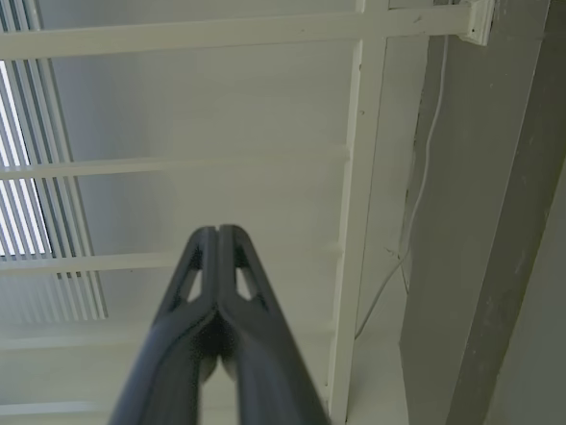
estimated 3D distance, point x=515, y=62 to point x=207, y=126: 57.2 cm
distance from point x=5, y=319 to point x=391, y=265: 91.9 cm
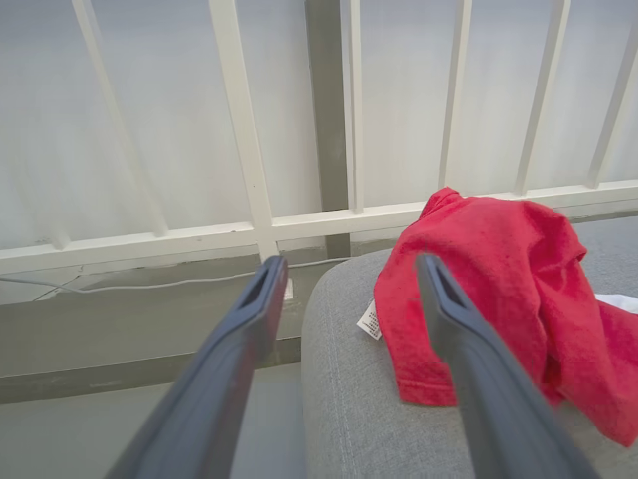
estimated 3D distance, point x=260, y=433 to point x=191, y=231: 40.4 cm
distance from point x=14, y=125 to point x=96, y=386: 62.2 cm
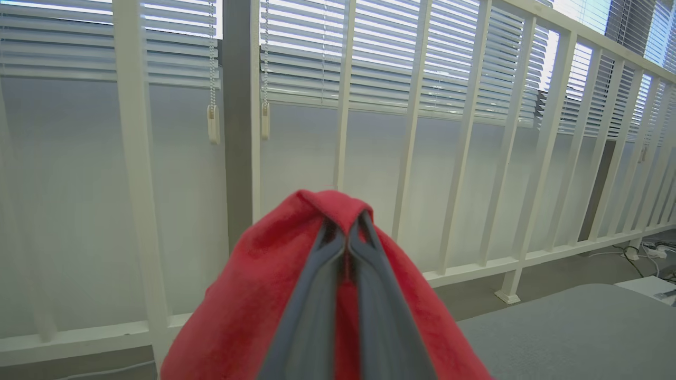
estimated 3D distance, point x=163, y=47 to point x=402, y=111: 59.6 cm
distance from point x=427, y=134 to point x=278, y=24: 51.6 cm
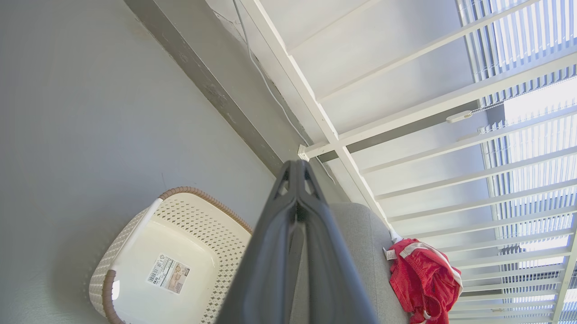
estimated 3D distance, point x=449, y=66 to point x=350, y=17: 52.2 cm
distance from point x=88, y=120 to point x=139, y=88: 14.7 cm
